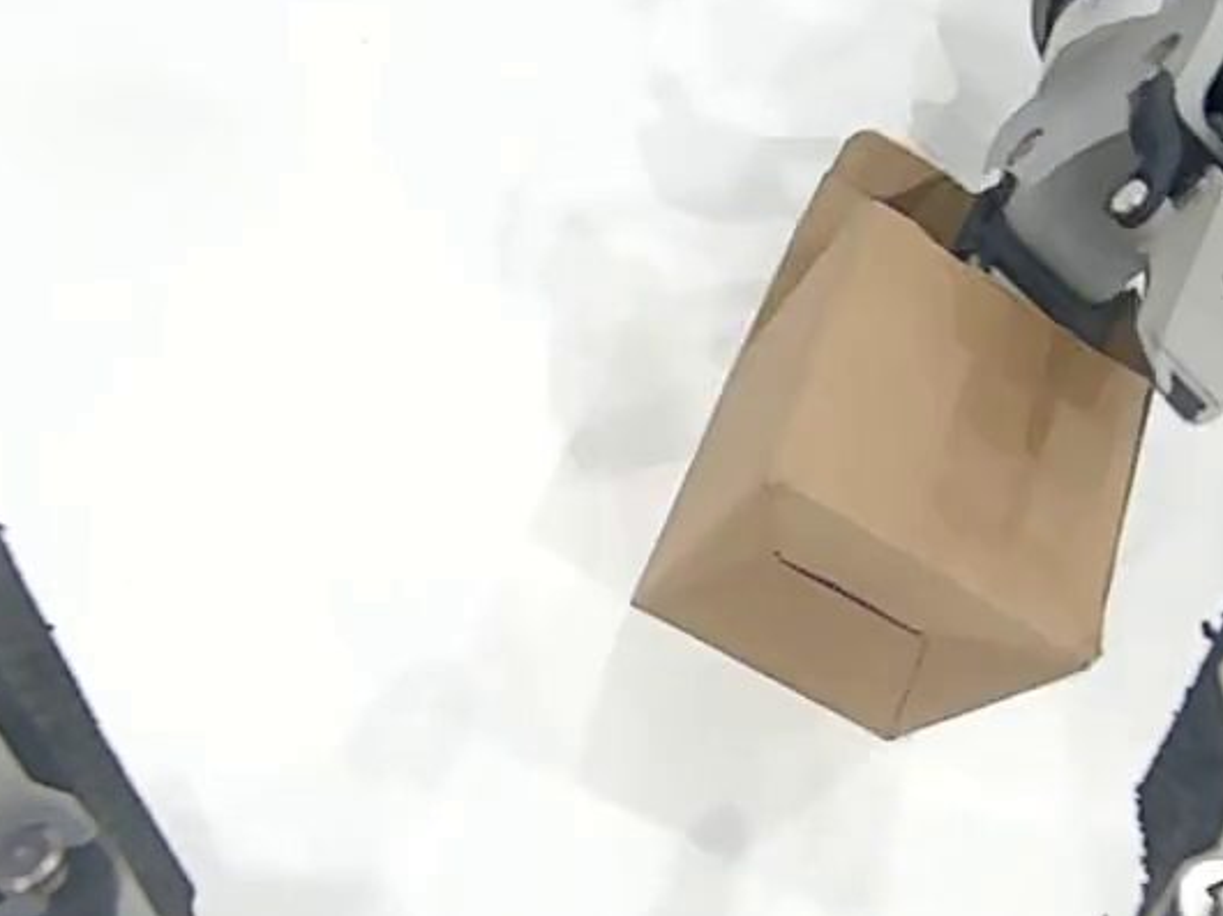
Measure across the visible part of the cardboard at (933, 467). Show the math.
Real size: about 10.9 cm
Edge pixels: (820, 703), (1017, 296)
Apparent size = sqrt((1017 - 820)^2 + (703 - 296)^2) = 452 px
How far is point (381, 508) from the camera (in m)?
0.27
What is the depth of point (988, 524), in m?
0.23
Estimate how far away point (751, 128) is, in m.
0.36
